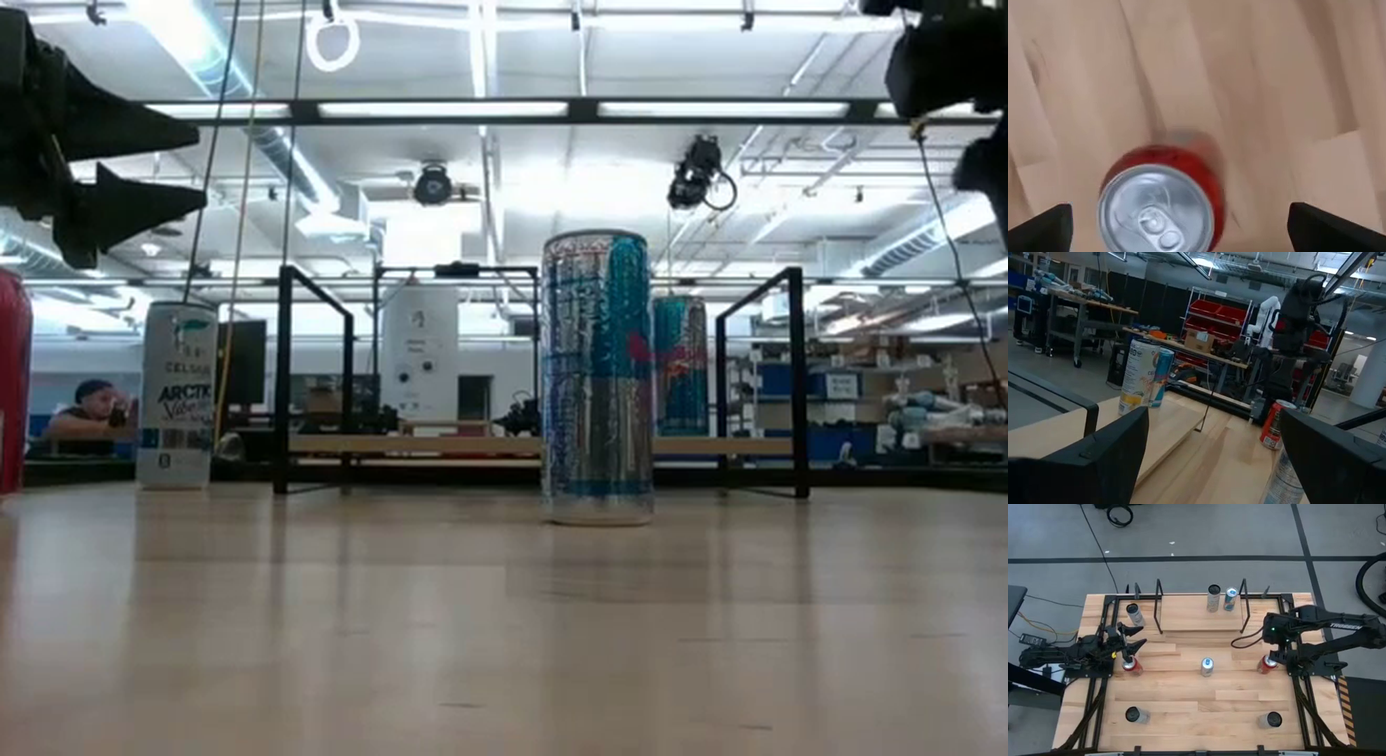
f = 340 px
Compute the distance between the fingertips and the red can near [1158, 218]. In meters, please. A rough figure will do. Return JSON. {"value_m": 0.04}
